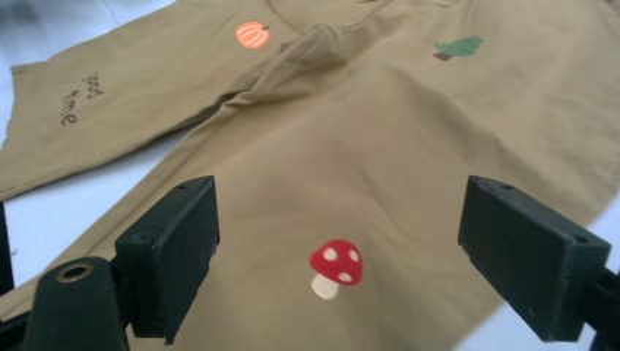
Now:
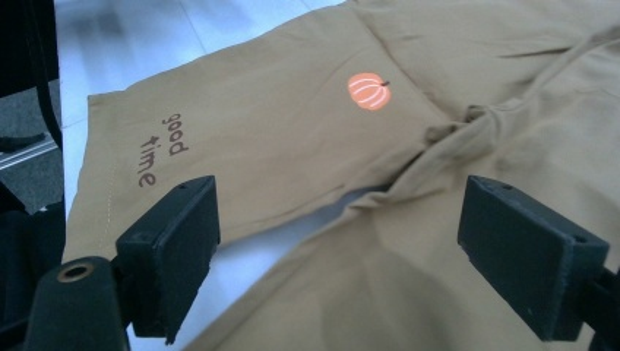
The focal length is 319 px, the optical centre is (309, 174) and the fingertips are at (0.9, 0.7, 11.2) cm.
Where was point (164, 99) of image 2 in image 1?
[83, 64]
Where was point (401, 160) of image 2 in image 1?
[261, 68]
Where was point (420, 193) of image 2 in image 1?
[283, 94]
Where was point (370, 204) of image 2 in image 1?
[241, 101]
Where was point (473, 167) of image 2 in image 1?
[330, 76]
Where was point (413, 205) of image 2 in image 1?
[280, 106]
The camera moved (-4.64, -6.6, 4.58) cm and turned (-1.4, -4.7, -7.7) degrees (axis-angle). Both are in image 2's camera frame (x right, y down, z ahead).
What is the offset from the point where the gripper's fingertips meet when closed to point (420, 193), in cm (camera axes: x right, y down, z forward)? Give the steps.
Match in image 1: (283, 94)
Lens distortion: small
With the camera's turn undone = (283, 94) rotated by (1.4, 4.7, 7.7) degrees = (321, 85)
Parallax in y = 85 - 193 = -108 px
Pixels from centre = 85 - 174 = -89 px
Depth = (focal length × move down - pixels from centre × move ahead) / parallax = (319 × (-6.6) - (-89) × 4.58) / (-108) = (-2105.4 - (-407.62)) / (-108) = -1697.78 / (-108) = 15.7 cm
Right of the camera = (x - centre x) × depth / focal length = (420 - 309) × 15.7 / 319 = 5.5 cm
Down from the camera = (y - centre y) × depth / focal length = (193 - 174) × 15.7 / 319 = 0.9 cm
From the fingertips = (right, down, depth) - fingertips = (5.5, 0.9, 15.7) - (0.9, 0.7, 11.2) = (4.6, 0.2, 4.5) cm
Would the fingertips close on that exact spot? no
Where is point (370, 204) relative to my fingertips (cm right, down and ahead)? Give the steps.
Match in image 1: (241, 101)
Lens distortion: small
With the camera's turn undone = (241, 101) rotated by (1.4, 4.7, 7.7) degrees = (278, 87)
Parallax in y = 87 - 204 = -117 px
Pixels from centre = 87 - 174 = -87 px
Depth = (focal length × move down - pixels from centre × move ahead) / parallax = (319 × (-6.6) - (-87) × 4.58) / (-117) = (-2105.4 - (-398.46)) / (-117) = -1706.94 / (-117) = 14.6 cm
Right of the camera = (x - centre x) × depth / focal length = (370 - 309) × 14.6 / 319 = 2.8 cm
Down from the camera = (y - centre y) × depth / focal length = (204 - 174) × 14.6 / 319 = 1.4 cm
From the fingertips = (right, down, depth) - fingertips = (2.8, 1.4, 14.6) - (0.9, 0.7, 11.2) = (1.9, 0.7, 3.4) cm
Would the fingertips close on that exact spot? no
